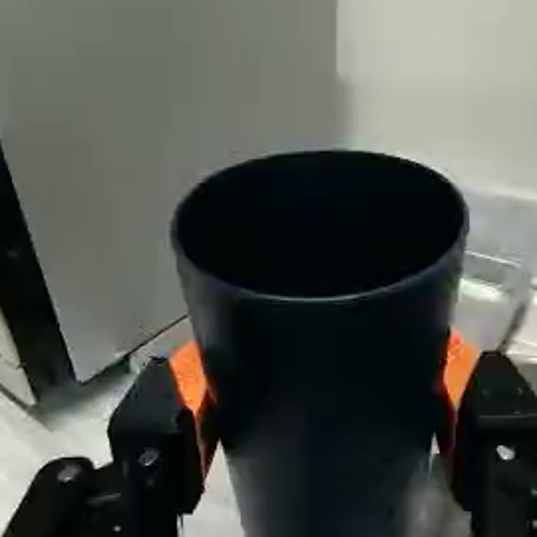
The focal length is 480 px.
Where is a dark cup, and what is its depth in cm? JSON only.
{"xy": [319, 259], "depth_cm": 17.8}
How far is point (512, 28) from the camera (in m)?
0.46
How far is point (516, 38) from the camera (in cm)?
45.8
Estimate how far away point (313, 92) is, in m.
0.48
